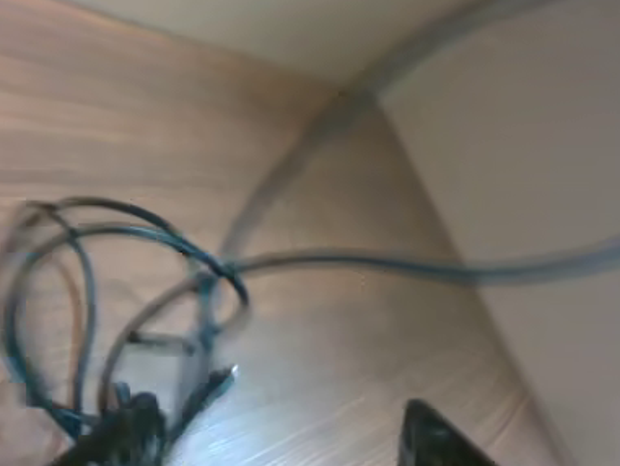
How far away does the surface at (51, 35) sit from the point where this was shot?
Estimated at 51.5 centimetres.

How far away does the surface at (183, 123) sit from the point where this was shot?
Estimated at 59.9 centimetres.

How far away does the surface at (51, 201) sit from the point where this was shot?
Estimated at 42.7 centimetres.

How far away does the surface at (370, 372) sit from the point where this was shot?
Estimated at 62.5 centimetres.

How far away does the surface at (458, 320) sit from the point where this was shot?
Estimated at 85.6 centimetres.

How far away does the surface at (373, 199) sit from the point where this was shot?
Estimated at 84.8 centimetres.

